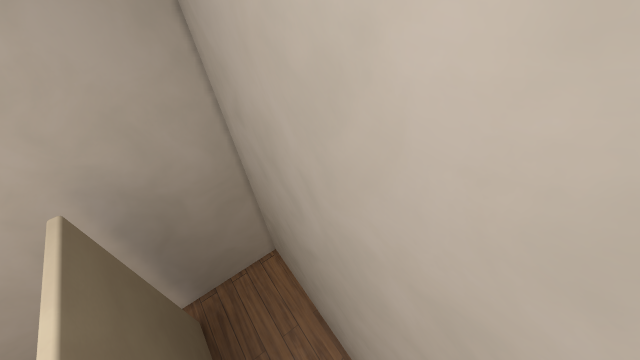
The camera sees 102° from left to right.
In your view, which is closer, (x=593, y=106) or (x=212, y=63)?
(x=593, y=106)

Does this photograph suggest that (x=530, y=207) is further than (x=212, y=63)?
No

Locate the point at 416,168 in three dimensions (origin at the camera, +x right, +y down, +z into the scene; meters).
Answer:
(0.141, -0.017, 0.384)

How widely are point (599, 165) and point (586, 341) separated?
0.219m

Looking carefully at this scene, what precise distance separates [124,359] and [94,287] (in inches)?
11.60

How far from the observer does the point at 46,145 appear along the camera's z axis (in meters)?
1.081

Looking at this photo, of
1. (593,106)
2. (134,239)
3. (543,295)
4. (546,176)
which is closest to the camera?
(593,106)

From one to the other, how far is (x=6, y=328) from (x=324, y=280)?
1.715 metres

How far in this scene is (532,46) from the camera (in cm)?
20.9

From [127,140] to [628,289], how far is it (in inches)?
62.45

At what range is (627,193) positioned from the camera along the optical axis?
0.203 metres

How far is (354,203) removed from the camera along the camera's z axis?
2.002 feet

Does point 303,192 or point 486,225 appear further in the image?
point 303,192

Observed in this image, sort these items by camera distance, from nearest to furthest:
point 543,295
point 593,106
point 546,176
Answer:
point 593,106 → point 546,176 → point 543,295

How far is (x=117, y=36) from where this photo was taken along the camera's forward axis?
102.7 cm

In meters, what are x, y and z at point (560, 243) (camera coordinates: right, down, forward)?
(0.241, 0.064, 0.263)

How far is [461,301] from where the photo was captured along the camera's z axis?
447 millimetres

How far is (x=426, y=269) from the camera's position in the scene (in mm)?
490

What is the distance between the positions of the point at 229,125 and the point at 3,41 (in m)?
0.812

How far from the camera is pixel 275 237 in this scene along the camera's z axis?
208.8 cm

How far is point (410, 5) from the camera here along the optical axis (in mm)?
275

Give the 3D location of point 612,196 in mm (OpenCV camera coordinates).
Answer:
(236, 13, 212)

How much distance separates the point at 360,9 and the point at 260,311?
87.43 inches
